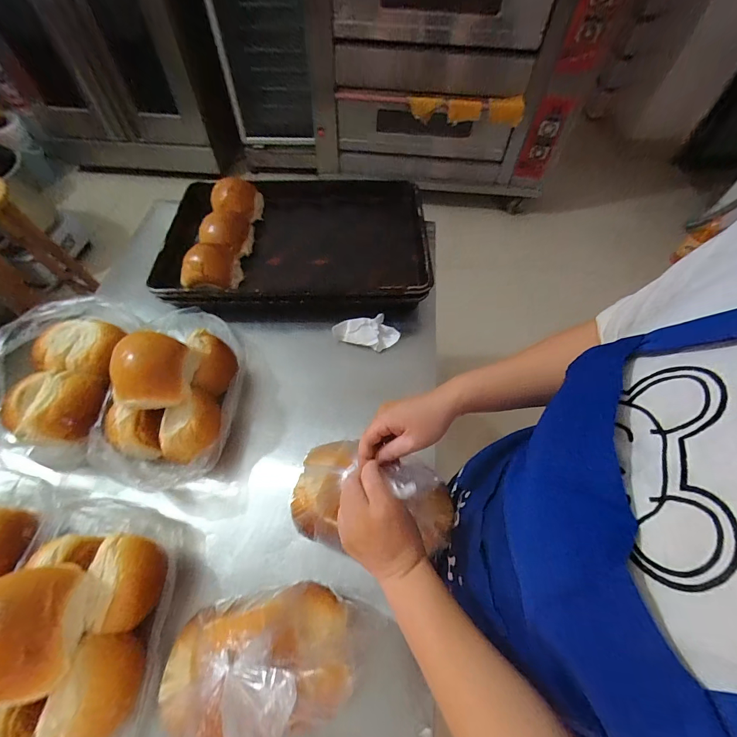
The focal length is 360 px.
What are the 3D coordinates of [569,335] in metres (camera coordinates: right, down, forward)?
(0.240, -0.040, 0.431)

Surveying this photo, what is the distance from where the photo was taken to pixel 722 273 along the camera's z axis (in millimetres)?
233

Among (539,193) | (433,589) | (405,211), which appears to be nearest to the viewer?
(433,589)

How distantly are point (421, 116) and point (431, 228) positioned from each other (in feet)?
3.897

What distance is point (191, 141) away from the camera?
231.7cm

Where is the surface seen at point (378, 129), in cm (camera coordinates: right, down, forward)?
(5.5, -128.5, 193.7)

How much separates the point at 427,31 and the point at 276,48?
0.959 m

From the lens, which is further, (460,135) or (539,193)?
(539,193)

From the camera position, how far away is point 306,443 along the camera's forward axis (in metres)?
0.692

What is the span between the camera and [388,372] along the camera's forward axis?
771mm

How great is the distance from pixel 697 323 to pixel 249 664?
46.8 cm

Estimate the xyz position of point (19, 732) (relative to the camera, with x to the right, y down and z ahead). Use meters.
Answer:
(-0.391, 0.406, 0.403)

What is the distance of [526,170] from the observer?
6.419 ft

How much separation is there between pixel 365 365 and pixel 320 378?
99mm

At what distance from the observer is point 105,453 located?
1.863 ft

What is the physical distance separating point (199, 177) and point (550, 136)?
6.918 ft

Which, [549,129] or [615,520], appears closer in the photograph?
[615,520]

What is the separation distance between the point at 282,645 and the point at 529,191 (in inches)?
95.02

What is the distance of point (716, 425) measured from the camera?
0.596 ft

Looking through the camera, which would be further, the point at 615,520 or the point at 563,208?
the point at 563,208

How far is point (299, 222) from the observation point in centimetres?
99.5

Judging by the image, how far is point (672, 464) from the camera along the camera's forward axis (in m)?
0.188

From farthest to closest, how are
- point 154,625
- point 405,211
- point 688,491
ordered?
point 405,211
point 154,625
point 688,491
